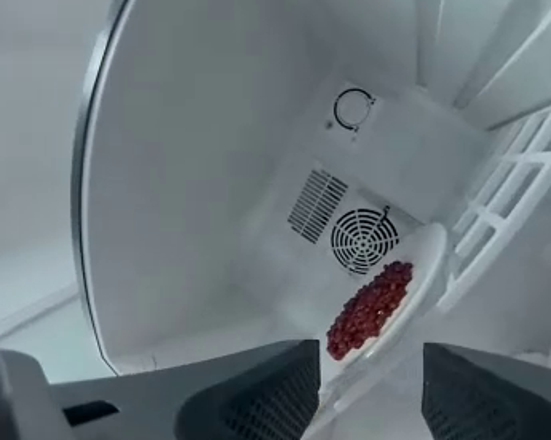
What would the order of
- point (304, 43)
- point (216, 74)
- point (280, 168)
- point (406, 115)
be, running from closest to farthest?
point (216, 74), point (304, 43), point (406, 115), point (280, 168)

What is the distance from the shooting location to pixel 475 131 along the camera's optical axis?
173mm

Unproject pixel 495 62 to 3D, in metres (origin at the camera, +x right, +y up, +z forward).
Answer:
(0.103, 0.085, 0.076)

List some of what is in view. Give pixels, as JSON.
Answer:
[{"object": "white wire shelf", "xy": [515, 200]}]

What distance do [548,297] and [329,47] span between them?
36.4cm

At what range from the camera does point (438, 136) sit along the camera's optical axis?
0.198 m

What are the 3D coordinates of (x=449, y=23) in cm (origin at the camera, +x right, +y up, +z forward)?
(7.3, 9.8, 7.7)

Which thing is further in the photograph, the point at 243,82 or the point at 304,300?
the point at 304,300

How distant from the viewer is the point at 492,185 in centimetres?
10.0

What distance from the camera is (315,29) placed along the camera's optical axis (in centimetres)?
16.9

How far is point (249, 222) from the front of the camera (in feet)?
1.074

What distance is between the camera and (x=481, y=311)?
7.96 inches

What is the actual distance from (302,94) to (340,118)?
0.050 metres

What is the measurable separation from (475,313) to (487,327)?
28mm

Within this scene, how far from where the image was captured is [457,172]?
194 millimetres

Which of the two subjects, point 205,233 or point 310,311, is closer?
point 205,233

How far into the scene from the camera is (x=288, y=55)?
17.9 cm

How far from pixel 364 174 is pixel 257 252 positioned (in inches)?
7.30
